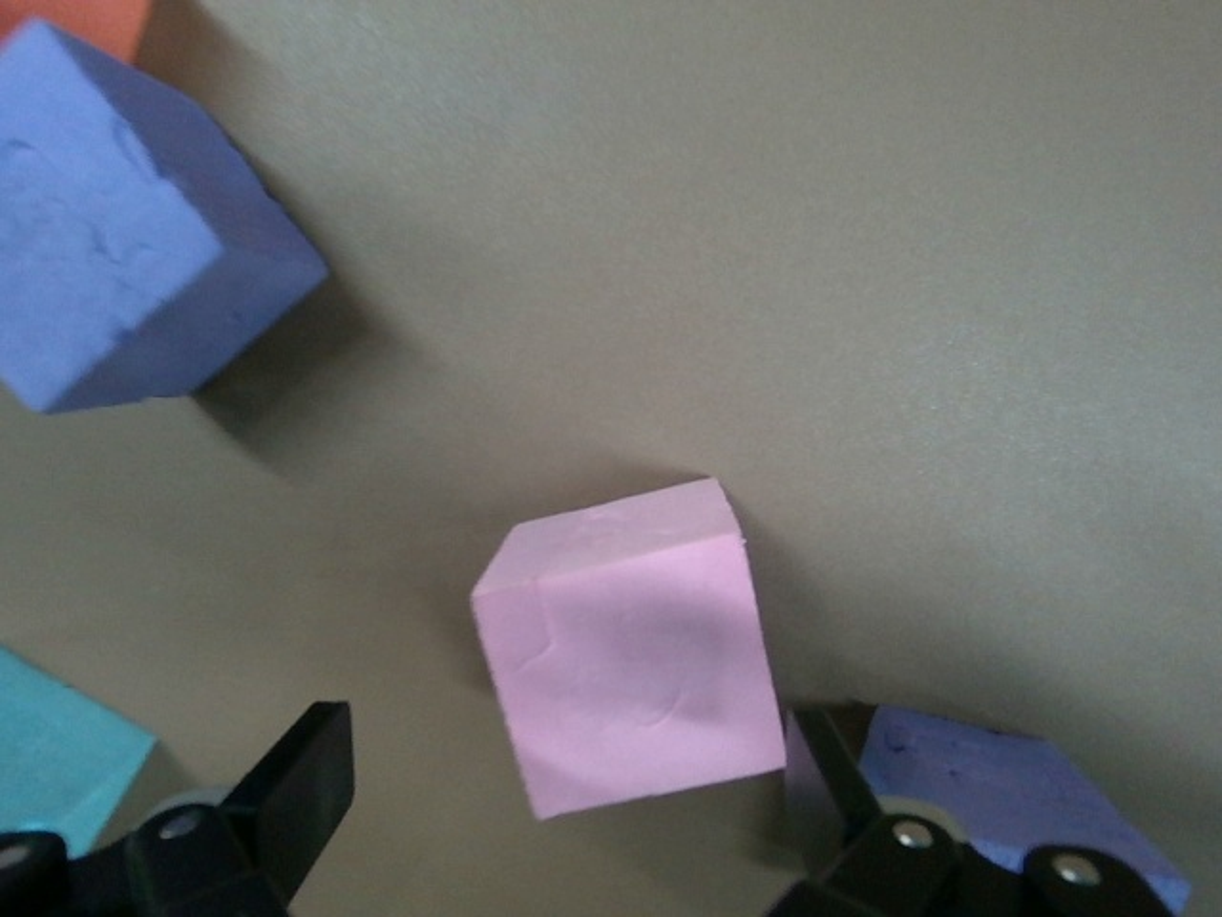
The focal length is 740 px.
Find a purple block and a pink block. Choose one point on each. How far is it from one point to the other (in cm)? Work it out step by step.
Purple block: pixel (149, 256), depth ~ 15.6 cm
Pink block: pixel (617, 616), depth ~ 16.5 cm
Difference across the image ~ 12.7 cm
Depth difference = 16.5 - 15.6 = 0.9 cm
Distance = sqrt(difference across the image**2 + depth difference**2) = sqrt(12.7**2 + 0.9**2) = 12.7 cm
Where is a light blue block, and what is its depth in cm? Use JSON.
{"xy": [73, 755], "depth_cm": 22.2}
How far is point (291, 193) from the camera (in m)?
0.210
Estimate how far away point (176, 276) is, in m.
0.157
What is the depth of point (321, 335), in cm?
21.7
